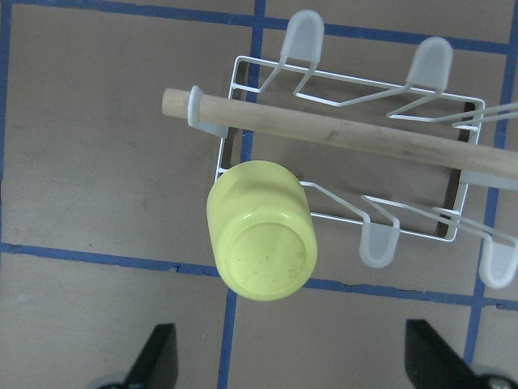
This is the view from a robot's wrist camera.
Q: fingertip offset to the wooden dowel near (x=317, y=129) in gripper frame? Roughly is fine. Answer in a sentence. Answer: That's 16 mm to the right, 88 mm up and 30 mm forward.
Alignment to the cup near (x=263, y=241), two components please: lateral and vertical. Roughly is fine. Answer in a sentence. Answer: Shift it 11 mm to the left and 30 mm up.
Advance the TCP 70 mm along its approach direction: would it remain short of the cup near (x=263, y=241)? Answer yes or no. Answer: No
